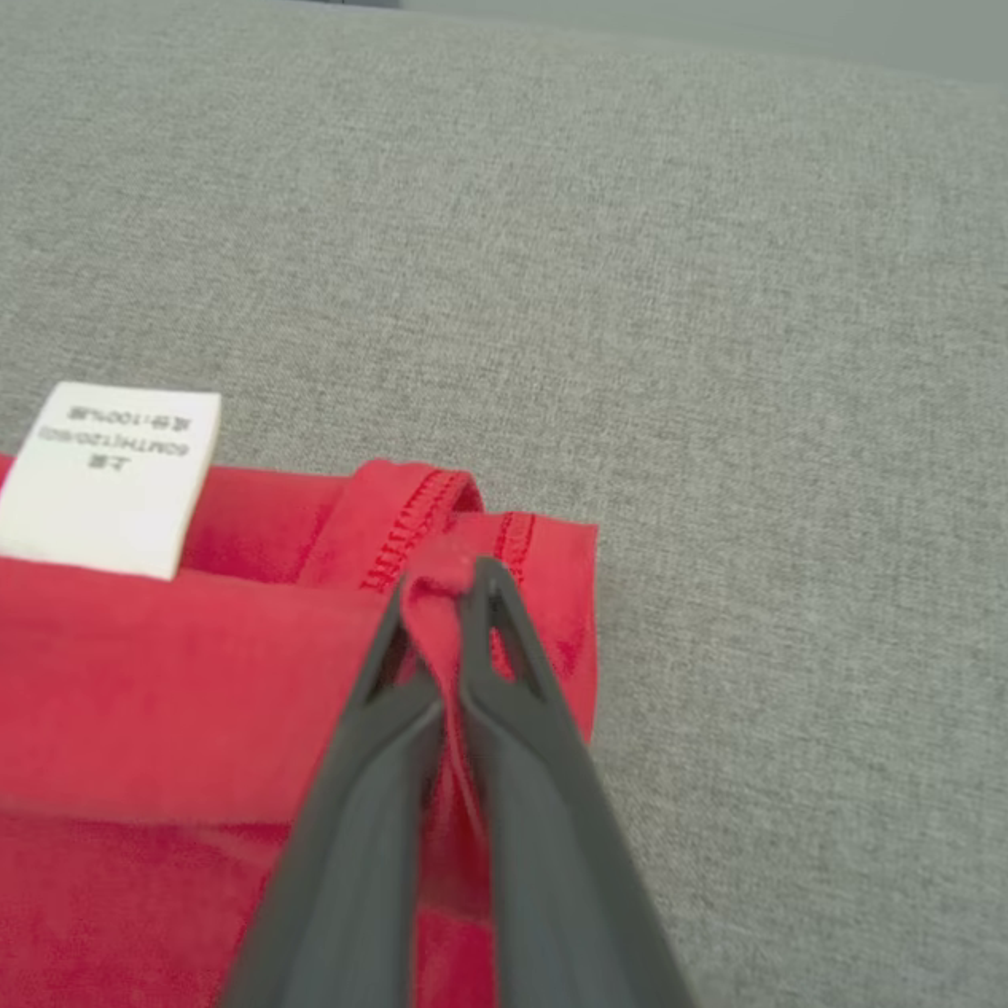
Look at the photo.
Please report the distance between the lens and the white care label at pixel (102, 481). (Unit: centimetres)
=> 11.5 cm
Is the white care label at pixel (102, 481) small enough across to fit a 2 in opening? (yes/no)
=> yes
